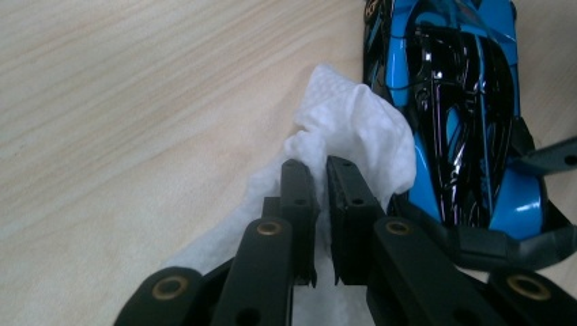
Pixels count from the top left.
The actual distance between pixel (x=380, y=253) and pixel (x=55, y=21) is close to 15.0 cm.
The actual distance between pixel (x=418, y=283) and pixel (x=306, y=106) is close to 7.8 cm.
The actual distance between pixel (x=23, y=266) and pixel (x=116, y=117) is close to 5.8 cm.
Looking through the camera, pixel (x=418, y=283) is about 5.0 cm away.
Looking through the camera, pixel (x=55, y=21) is about 12.0 cm away.
Of the pair pixel (x=380, y=253) and pixel (x=116, y=117), the one farther out is pixel (x=116, y=117).
Along the camera's viewing axis, pixel (x=23, y=266) is 9.4 cm out.
